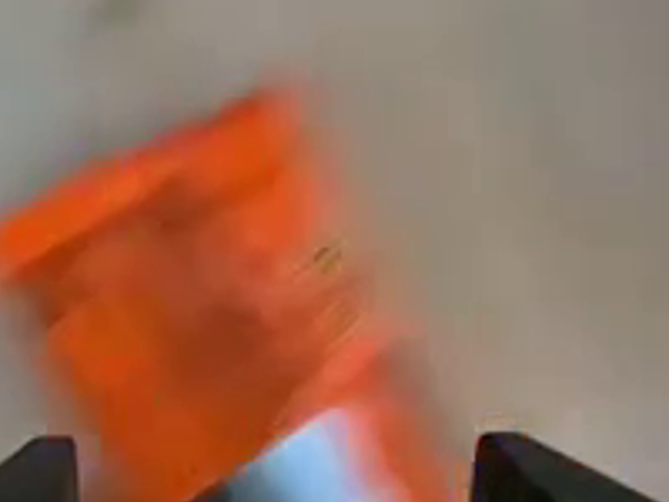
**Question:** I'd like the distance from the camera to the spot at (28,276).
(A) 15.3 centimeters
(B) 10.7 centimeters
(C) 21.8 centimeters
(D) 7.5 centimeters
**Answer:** (A)

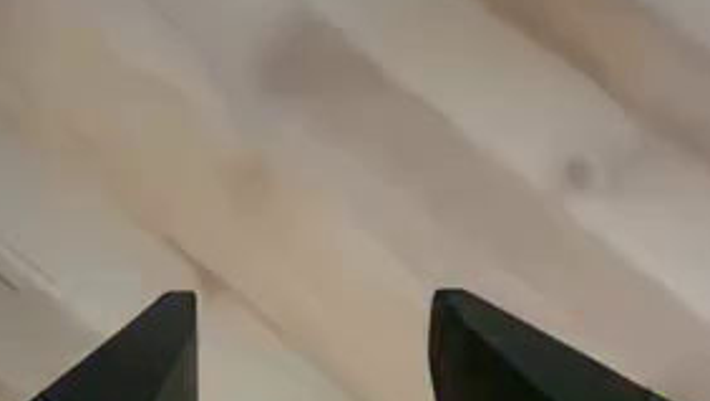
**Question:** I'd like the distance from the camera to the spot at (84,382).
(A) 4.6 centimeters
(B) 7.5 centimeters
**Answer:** (B)

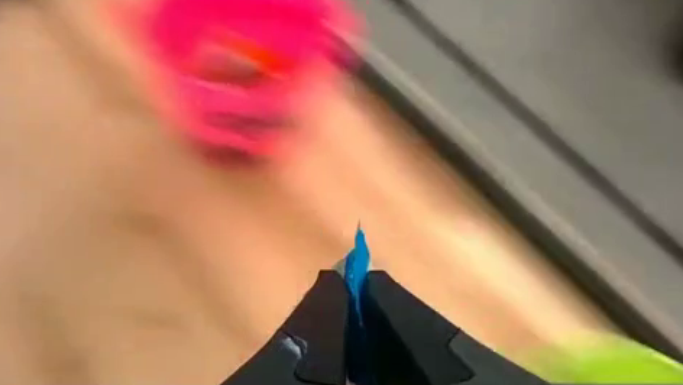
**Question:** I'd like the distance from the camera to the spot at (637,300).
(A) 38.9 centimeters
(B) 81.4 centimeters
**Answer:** (A)

